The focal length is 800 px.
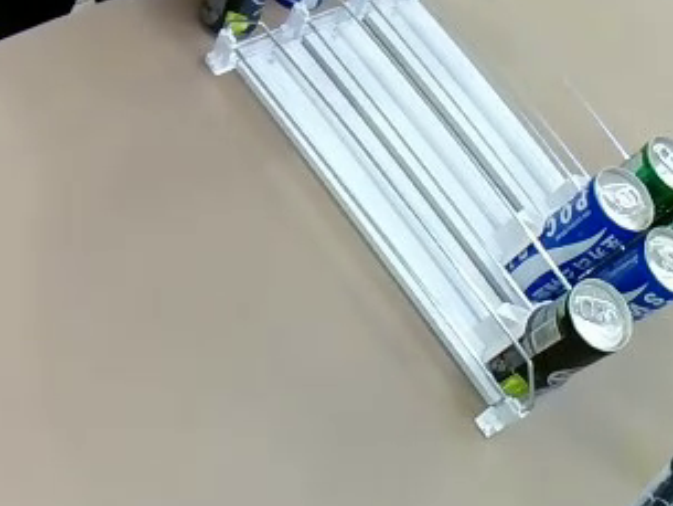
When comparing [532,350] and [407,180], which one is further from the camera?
[407,180]

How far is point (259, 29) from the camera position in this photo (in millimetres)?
675

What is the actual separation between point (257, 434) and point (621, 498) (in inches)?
12.19

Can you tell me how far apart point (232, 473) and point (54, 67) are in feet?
1.136

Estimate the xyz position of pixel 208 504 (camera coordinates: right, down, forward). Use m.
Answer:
(-0.084, 0.163, 0.499)

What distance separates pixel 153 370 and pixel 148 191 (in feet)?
0.452

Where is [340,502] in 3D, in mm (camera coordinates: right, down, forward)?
(3, 170, 530)

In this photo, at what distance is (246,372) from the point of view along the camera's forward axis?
0.548 meters

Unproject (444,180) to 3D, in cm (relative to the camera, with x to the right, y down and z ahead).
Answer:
(9.1, -6.3, 67.5)

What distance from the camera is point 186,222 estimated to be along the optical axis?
0.582 meters

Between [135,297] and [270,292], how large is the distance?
98 millimetres

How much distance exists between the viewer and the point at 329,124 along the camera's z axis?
0.657 metres

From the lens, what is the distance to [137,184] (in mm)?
582

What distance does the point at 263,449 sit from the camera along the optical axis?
528 millimetres

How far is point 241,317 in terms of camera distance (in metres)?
0.564

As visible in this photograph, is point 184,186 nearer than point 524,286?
Yes

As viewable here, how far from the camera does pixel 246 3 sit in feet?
2.082

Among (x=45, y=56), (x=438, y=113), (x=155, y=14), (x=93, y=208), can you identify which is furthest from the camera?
(x=438, y=113)

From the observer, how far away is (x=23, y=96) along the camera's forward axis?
1.909 ft

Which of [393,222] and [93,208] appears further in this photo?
[393,222]

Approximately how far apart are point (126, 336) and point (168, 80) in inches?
8.73

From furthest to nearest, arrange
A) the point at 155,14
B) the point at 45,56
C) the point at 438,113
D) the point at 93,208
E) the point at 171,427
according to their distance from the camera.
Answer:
the point at 438,113 > the point at 155,14 > the point at 45,56 > the point at 93,208 > the point at 171,427

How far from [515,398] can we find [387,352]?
0.102 meters
